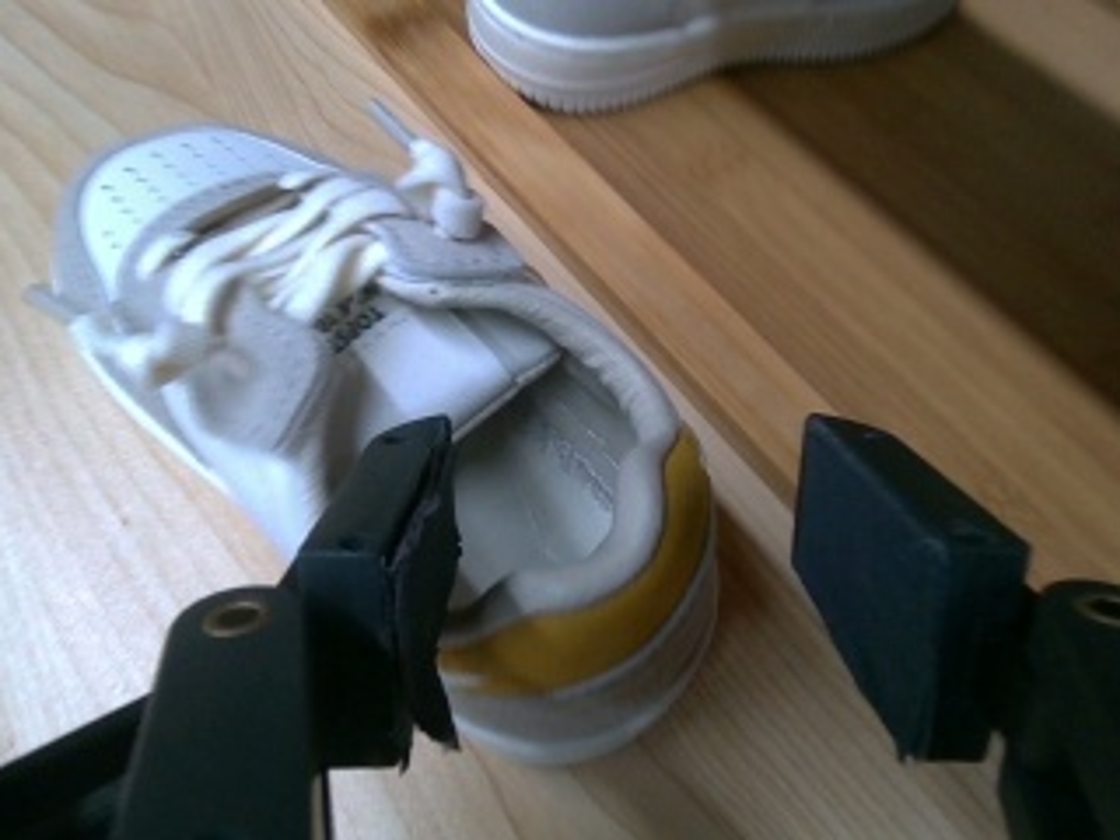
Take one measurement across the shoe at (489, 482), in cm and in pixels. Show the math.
True span ≈ 15.1 cm
Edges: (145, 138), (687, 680)
Apparent span = √((687 − 145)² + (680 − 138)²) = 767 px
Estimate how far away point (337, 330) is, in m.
0.12
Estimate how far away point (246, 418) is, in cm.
9.9
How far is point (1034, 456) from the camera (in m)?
0.17
